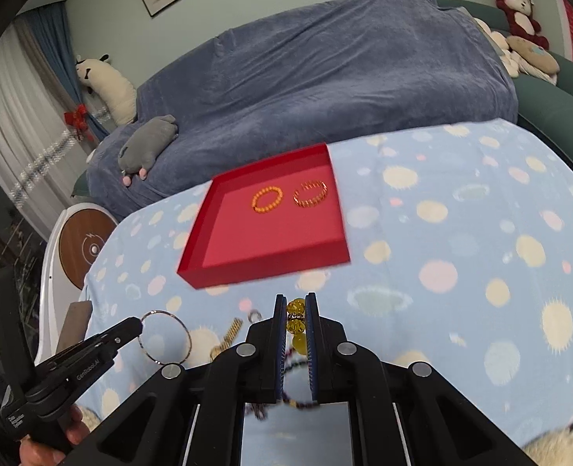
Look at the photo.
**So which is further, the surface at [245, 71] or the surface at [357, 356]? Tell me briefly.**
The more distant is the surface at [245, 71].

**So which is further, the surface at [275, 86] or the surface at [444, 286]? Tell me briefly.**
The more distant is the surface at [275, 86].

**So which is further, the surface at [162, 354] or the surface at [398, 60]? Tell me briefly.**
The more distant is the surface at [398, 60].

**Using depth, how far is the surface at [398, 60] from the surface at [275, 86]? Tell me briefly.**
Approximately 63.6 centimeters.

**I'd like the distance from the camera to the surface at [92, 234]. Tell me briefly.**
About 98.0 centimeters from the camera.

